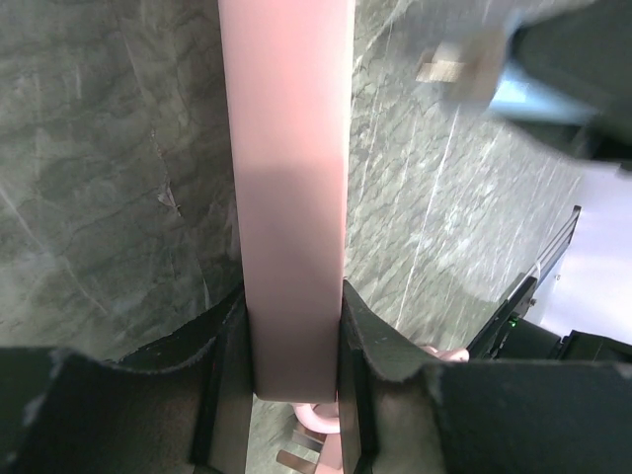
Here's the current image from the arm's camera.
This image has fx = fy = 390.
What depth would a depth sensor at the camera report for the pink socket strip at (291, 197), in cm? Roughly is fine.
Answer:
9
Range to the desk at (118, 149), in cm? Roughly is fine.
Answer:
10
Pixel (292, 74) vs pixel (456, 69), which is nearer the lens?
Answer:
pixel (292, 74)
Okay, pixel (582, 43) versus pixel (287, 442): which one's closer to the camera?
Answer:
pixel (582, 43)
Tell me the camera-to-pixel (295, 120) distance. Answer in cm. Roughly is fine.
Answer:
8
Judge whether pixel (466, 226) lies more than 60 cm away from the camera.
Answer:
Nope.
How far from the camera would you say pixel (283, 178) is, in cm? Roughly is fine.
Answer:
9
